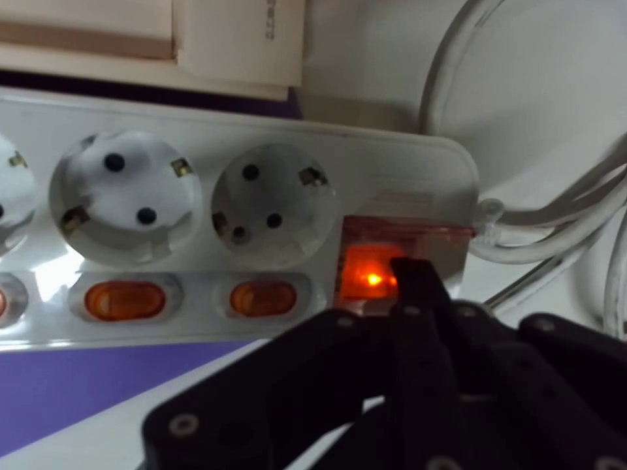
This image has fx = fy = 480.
The camera sees pixel (542,46) at a depth of 211 mm.
Comparing the white power strip located at (402,153) with the purple sheet located at (68,392), the object at greater depth is the purple sheet.
Pixel (305,213) has a depth from the camera of 168 mm.
Pixel (439,384) sits 90 mm from the camera.
In the real scene, pixel (145,430) and the white power strip located at (402,153) are separated by 111 mm, point to point.
Along the camera's viewing axis, pixel (487,217) is 200 mm out.
